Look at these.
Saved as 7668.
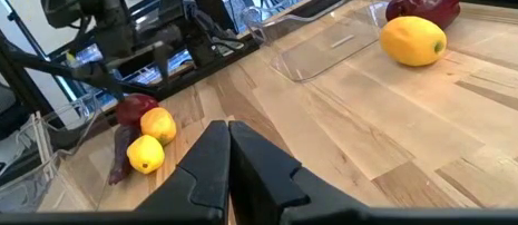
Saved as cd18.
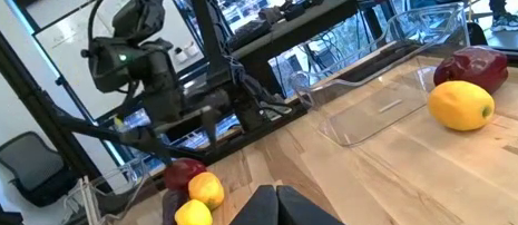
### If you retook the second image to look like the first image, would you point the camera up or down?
down

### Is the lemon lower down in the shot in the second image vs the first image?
yes

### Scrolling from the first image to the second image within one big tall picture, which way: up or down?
up

